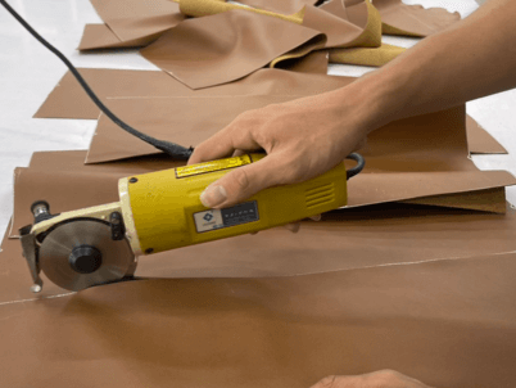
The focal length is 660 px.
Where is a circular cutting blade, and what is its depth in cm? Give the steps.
Location: (90, 238)
Edges: (40, 253), (134, 257)
Size in the image = sqrt((134 - 40)^2 + (257 - 253)^2) = 94 px
True size ≈ 7.1 cm
Depth = focal length * true size / size in the image = 660 * 7.1 / 94 = 49.9 cm
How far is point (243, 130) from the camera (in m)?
0.557
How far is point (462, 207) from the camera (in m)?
0.651
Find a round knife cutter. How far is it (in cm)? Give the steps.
Location: (162, 221)
Edges: (23, 252), (347, 175)
Size in the image = sqrt((347 - 23)^2 + (252 - 175)^2) = 333 px
True size ≈ 25.5 cm
Depth = focal length * true size / size in the image = 660 * 25.5 / 333 = 50.5 cm
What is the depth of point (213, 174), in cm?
51.2
